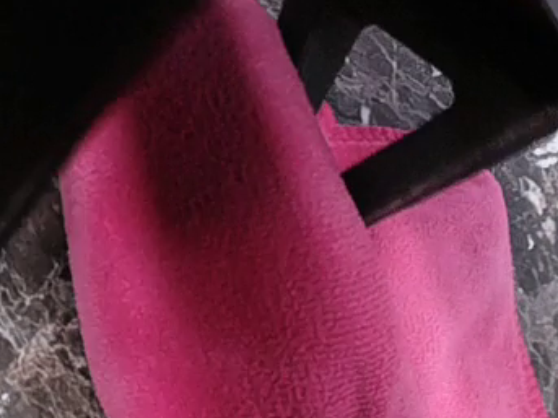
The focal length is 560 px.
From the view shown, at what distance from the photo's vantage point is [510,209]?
199 millimetres

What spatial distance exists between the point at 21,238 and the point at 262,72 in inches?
2.84

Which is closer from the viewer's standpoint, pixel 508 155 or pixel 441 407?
pixel 508 155

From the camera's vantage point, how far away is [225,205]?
0.09m

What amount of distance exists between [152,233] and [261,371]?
1.05 inches

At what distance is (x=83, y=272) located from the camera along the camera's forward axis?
89 millimetres

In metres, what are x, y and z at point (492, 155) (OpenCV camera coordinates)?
(0.038, -0.009, 0.095)

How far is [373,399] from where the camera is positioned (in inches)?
3.52

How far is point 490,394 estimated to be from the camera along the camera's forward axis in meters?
0.15

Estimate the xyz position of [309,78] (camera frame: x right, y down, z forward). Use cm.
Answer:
(0.7, -2.9, 12.2)

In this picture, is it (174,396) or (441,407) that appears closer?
(174,396)

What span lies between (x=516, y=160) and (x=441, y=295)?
0.10 metres

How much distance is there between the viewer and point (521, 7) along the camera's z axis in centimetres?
7.1

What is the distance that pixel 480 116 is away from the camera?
0.309 ft

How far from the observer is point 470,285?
153 millimetres

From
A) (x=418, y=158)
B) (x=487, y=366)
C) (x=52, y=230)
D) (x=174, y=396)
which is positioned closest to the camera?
(x=174, y=396)

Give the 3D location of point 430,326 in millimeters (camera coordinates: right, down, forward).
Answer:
(39, 30, 139)

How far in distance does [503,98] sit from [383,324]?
0.04 meters

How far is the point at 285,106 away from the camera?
9.1 centimetres

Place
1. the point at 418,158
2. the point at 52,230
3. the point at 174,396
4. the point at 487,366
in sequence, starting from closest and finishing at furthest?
1. the point at 174,396
2. the point at 418,158
3. the point at 52,230
4. the point at 487,366

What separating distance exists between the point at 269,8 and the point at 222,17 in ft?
0.32
